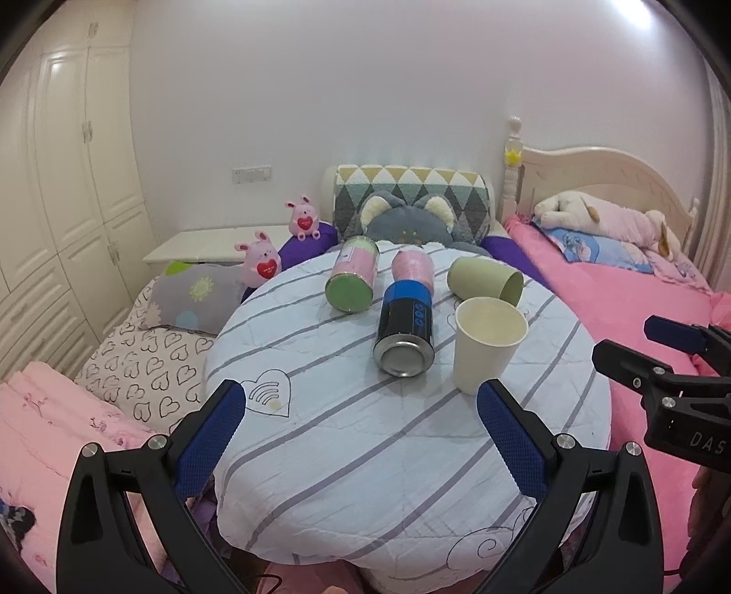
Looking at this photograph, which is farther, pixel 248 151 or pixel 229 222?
pixel 229 222

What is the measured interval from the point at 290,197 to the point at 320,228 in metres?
0.442

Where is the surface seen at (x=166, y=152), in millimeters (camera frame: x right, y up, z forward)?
(-1177, 910, 1252)

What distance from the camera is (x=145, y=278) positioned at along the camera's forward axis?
1.577 metres

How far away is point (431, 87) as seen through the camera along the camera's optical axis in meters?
0.945

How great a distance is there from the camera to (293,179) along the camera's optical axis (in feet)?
4.293

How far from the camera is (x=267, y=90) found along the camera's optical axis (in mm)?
1035

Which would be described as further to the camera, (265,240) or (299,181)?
(299,181)

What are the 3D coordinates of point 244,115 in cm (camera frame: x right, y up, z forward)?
(-58.2, 94.0, 112.1)

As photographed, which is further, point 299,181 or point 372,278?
point 299,181

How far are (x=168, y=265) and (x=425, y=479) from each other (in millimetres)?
1509

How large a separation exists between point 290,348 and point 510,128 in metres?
1.303

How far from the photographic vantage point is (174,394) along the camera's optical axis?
0.756 m

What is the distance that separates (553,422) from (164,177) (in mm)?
2047

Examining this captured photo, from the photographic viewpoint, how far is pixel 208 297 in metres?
0.997

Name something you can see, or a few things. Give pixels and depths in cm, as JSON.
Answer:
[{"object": "pink tube", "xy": [412, 267], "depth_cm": 39.4}, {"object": "green cup", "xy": [485, 279], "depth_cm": 35.8}, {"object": "round striped table", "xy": [389, 453], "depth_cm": 22.2}, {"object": "white paper cup", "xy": [489, 347], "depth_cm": 21.9}, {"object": "pink can", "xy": [354, 279], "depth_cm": 36.9}]

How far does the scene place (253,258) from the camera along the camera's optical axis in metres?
0.688

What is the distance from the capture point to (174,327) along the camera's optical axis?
1.022 metres
